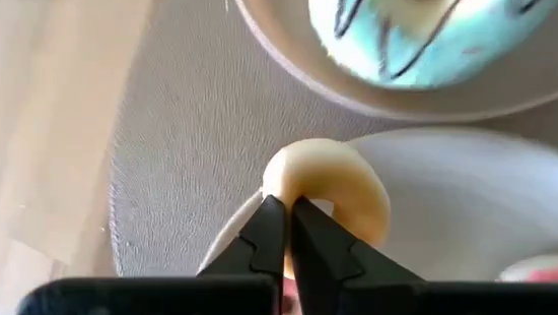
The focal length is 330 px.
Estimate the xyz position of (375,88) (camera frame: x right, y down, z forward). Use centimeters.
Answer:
(4.1, -2.9, 14.3)

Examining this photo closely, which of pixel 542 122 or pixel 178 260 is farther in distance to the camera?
pixel 178 260

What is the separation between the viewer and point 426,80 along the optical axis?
0.134 meters

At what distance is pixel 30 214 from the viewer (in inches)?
7.52

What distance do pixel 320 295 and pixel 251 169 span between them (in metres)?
0.098

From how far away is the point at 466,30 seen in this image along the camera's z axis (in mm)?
119

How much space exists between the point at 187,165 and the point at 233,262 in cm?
11.6

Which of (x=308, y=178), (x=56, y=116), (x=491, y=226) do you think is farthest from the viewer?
(x=56, y=116)

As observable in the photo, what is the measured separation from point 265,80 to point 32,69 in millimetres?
142

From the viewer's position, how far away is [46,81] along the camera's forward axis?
185 millimetres

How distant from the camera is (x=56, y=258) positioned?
0.622 feet

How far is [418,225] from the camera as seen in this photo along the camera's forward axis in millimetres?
149

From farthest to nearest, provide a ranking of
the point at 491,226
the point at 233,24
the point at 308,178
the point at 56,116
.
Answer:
the point at 56,116 → the point at 233,24 → the point at 491,226 → the point at 308,178

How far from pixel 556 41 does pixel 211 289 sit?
0.170 metres

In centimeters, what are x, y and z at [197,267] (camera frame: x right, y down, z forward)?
(-4.3, 5.8, 17.2)

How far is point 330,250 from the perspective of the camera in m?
0.070

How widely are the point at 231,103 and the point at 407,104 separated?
82 mm

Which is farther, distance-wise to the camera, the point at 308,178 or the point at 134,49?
the point at 134,49

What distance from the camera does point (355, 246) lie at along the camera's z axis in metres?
0.072

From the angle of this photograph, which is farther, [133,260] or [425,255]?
[133,260]

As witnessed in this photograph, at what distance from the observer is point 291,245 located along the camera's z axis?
0.307ft

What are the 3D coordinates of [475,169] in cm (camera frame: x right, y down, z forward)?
(8.0, 0.5, 13.7)

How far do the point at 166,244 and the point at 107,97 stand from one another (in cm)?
8.9
